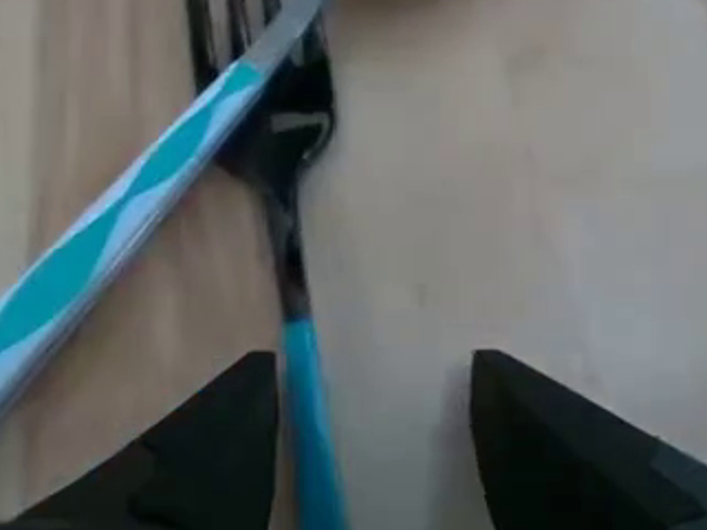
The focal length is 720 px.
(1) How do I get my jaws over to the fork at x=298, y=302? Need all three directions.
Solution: left 1.2 cm, up 1.1 cm, forward 0.5 cm
